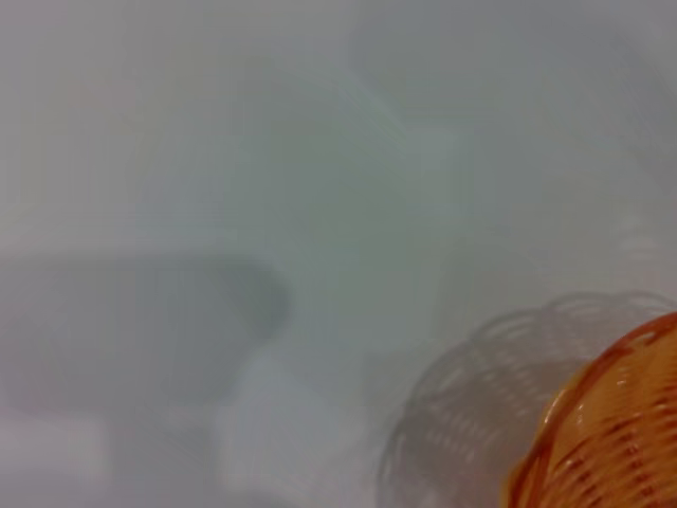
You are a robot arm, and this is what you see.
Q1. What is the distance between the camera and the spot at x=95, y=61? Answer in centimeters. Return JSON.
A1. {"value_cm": 23.6}

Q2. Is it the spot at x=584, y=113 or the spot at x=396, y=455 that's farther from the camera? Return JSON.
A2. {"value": "spot at x=584, y=113"}

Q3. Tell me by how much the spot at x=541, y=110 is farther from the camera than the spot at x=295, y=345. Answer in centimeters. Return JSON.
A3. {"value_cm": 4.5}

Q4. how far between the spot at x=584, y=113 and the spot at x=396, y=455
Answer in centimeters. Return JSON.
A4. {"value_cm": 16.3}

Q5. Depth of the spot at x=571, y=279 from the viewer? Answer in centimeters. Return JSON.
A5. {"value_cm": 25.5}

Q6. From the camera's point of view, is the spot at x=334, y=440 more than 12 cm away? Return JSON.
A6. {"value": true}

